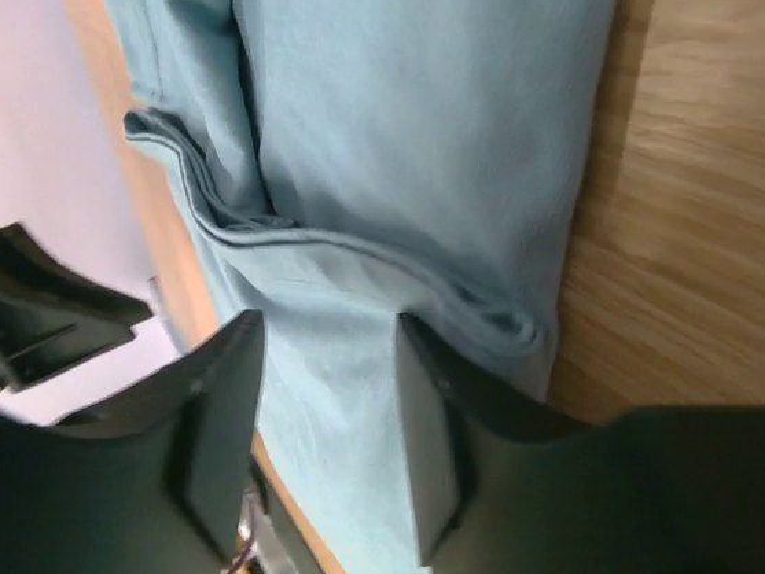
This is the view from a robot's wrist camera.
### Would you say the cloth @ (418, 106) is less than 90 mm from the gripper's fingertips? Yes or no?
yes

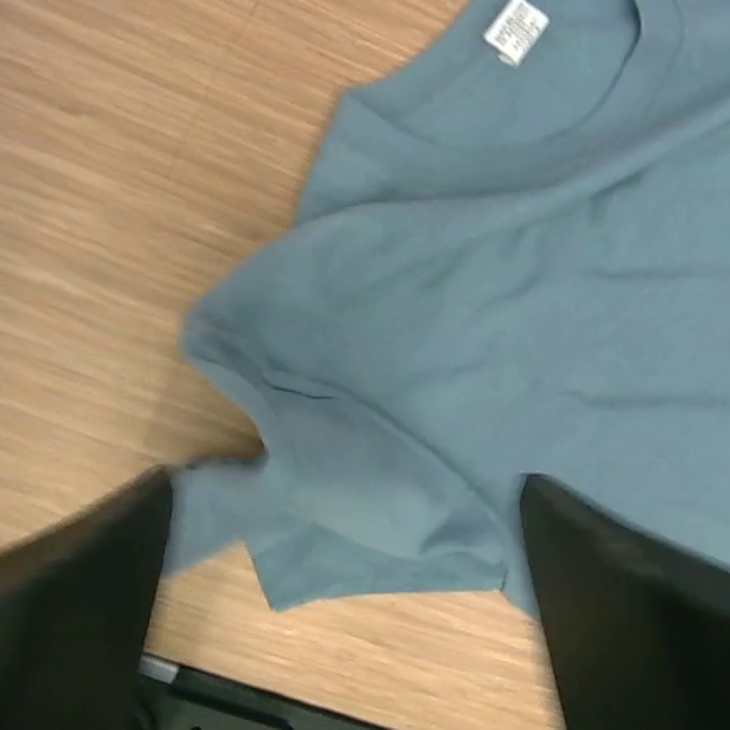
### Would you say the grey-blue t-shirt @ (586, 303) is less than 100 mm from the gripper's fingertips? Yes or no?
no

